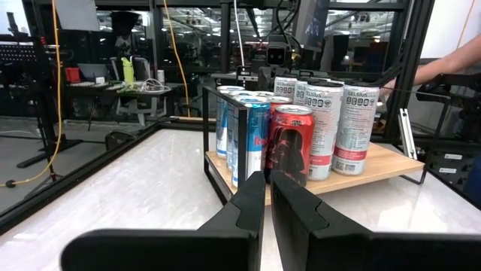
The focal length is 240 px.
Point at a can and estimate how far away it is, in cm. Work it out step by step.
Pixel: (361, 92)
Endpoints: (348, 174), (362, 82)
Span in pixels = sqrt((362 - 348)**2 + (174 - 82)**2) = 93 px
True span ~ 15.6 cm
Depth = focal length * true span / span in pixels = 240 * 15.6 / 93 = 40.3 cm
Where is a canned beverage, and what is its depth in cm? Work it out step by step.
Pixel: (323, 100)
Endpoints: (311, 179), (325, 81)
Span in pixels = sqrt((325 - 311)**2 + (179 - 81)**2) = 99 px
True span ~ 15.5 cm
Depth = focal length * true span / span in pixels = 240 * 15.5 / 99 = 37.6 cm
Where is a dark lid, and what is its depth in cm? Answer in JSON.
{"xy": [319, 83], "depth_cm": 37.4}
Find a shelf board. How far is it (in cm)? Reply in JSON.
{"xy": [388, 165], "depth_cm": 47.0}
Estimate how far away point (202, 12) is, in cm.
330.0
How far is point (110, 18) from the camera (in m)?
3.24
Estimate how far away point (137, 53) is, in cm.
337.6
